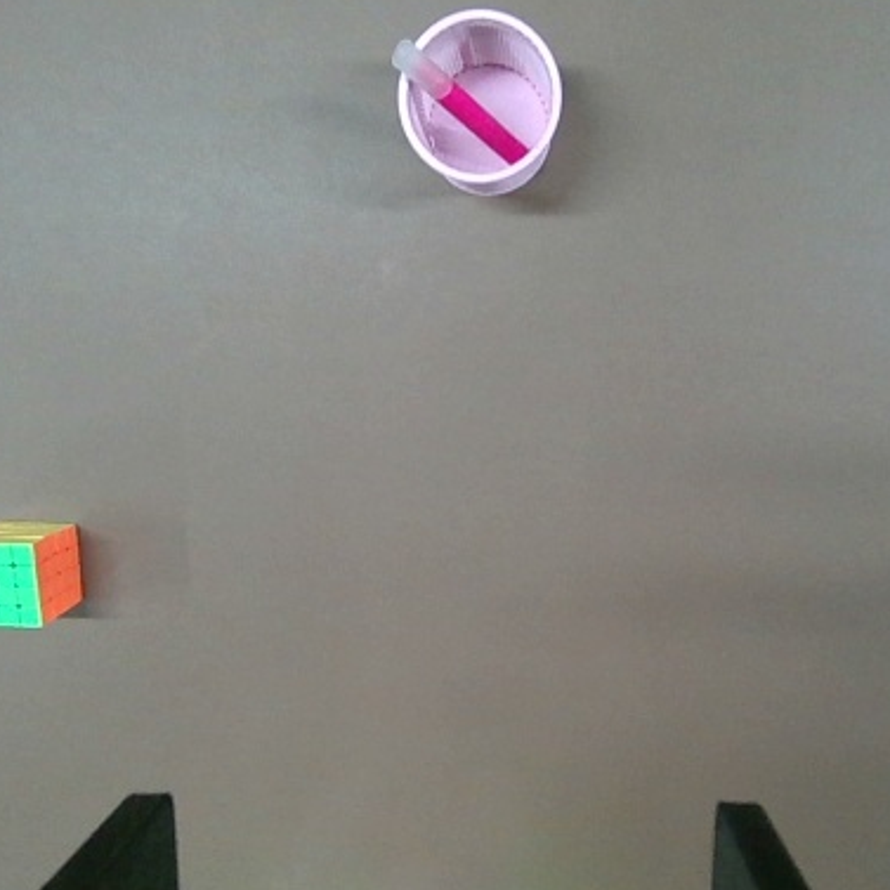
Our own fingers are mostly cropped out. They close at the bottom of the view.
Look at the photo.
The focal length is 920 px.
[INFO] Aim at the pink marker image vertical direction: up
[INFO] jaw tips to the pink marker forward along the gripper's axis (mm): 344
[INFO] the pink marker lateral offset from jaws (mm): left: 40
